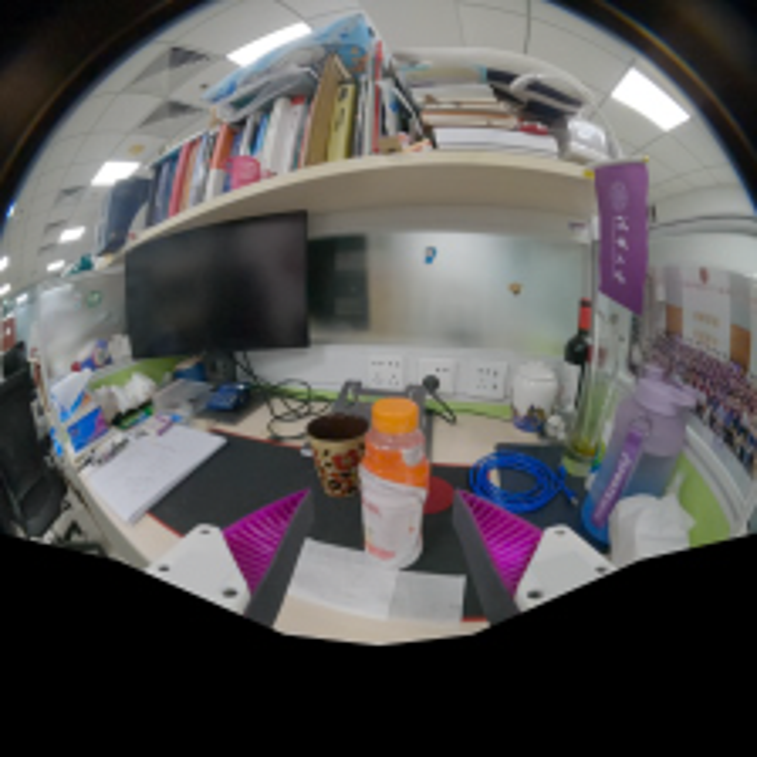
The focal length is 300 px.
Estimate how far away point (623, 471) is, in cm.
22.4
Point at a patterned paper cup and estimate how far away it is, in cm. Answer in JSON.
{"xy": [336, 444], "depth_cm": 36.3}
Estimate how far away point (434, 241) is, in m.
0.60
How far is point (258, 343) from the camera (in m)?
0.66
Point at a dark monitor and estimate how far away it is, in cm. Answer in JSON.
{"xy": [234, 285], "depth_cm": 60.8}
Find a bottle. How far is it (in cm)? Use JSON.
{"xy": [397, 471], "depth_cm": 23.3}
